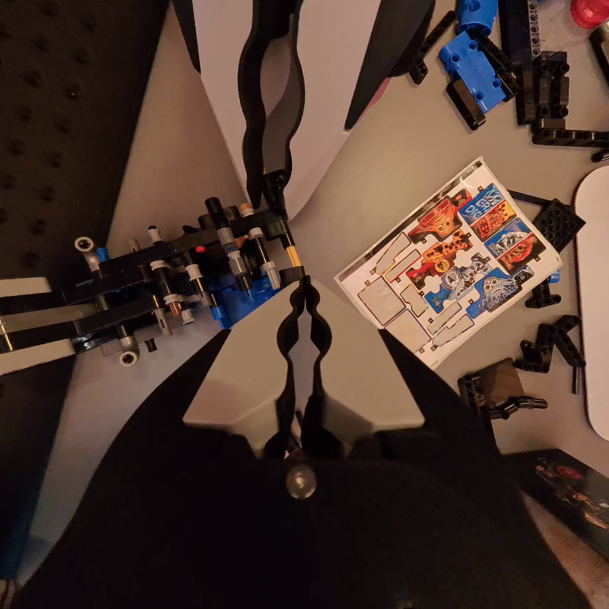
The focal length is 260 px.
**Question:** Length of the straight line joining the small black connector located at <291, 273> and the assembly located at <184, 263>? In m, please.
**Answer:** 0.059 m

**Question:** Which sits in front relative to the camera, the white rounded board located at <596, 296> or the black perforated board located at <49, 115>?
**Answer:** the black perforated board

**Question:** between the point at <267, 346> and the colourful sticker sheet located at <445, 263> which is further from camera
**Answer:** the colourful sticker sheet located at <445, 263>

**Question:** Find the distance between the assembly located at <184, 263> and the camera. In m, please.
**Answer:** 0.141 m

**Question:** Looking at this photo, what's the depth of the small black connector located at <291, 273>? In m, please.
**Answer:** 0.147 m

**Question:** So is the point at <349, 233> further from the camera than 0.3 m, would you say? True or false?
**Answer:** false

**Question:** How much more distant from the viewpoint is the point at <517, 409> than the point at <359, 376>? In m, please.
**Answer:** 0.127 m

